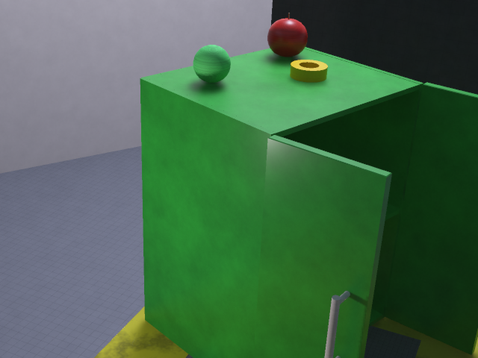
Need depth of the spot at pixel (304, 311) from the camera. 0.960 m.
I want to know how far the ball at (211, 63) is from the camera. 1.047 m.
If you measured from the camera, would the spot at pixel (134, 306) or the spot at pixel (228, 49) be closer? The spot at pixel (134, 306).
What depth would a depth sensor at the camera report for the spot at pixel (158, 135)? 1.092 m.
